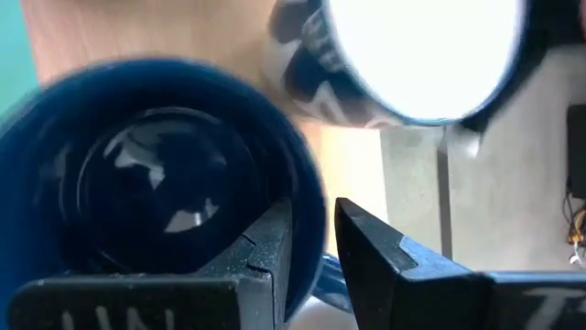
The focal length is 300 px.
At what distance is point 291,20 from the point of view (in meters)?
0.101

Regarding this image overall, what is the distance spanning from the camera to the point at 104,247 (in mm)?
124

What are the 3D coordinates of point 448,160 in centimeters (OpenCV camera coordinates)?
(81.7, -2.8, 156.3)

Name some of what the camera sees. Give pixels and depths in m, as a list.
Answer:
- navy mug (157, 193): 0.129 m

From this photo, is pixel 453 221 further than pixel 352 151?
Yes

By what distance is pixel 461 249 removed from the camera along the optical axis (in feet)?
5.329

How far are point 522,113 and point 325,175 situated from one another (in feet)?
6.882

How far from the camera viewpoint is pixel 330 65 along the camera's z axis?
0.297ft

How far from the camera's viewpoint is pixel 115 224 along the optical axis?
12.5 cm

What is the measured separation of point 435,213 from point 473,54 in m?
1.618

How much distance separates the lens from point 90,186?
12.0 cm

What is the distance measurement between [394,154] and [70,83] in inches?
57.33

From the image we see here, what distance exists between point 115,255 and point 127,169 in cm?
3.7

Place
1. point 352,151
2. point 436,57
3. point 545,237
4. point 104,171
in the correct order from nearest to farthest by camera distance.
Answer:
point 436,57 → point 104,171 → point 352,151 → point 545,237

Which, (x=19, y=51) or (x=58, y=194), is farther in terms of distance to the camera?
(x=19, y=51)

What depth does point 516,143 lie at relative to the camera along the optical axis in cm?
176.6

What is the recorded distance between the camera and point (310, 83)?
0.107 m

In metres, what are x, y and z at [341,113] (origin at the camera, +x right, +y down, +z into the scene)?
(0.018, -0.019, 0.109)
